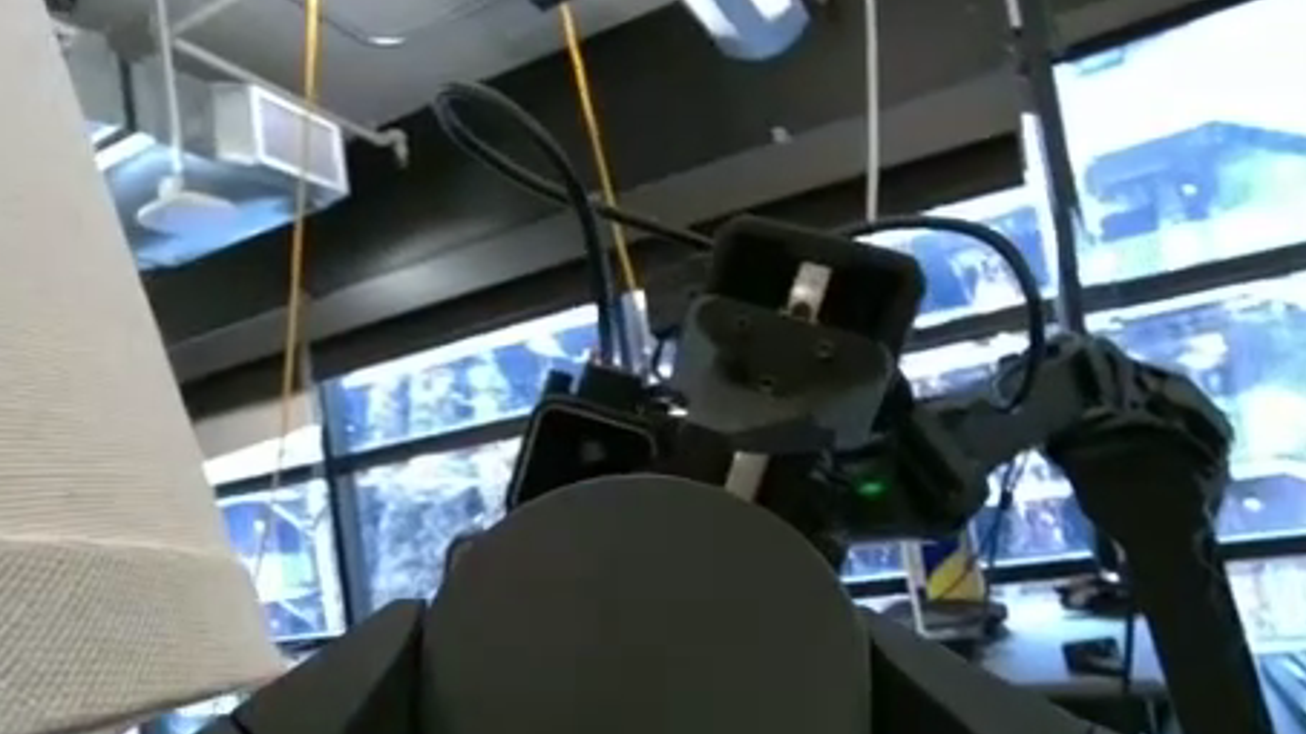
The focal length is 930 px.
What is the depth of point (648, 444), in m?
0.313
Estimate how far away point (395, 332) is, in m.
4.133
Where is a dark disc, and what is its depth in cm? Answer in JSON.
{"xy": [648, 643], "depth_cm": 9.0}
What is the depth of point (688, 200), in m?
3.394
